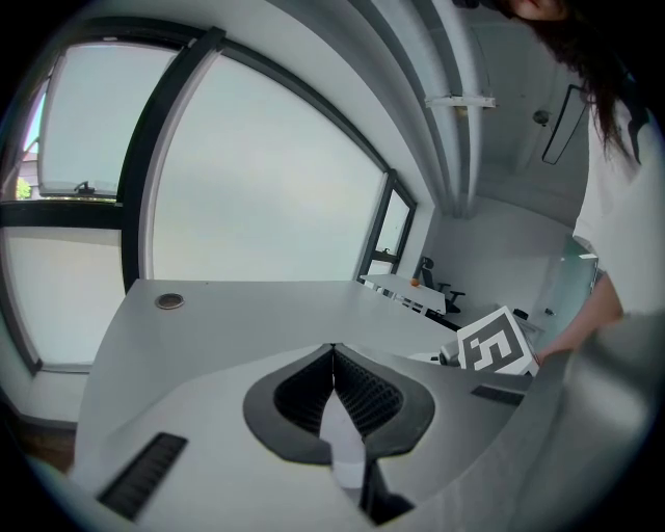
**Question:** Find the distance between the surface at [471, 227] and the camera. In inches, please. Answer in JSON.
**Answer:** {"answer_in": 84.9}

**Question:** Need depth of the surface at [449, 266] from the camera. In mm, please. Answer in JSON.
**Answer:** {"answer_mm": 2415}

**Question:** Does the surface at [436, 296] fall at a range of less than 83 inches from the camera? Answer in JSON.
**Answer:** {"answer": true}

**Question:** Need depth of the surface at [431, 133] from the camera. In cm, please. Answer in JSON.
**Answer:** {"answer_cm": 90.5}

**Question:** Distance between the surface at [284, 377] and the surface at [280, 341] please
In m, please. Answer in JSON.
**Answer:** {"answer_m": 0.237}

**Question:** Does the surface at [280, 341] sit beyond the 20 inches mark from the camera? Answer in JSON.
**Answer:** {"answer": false}

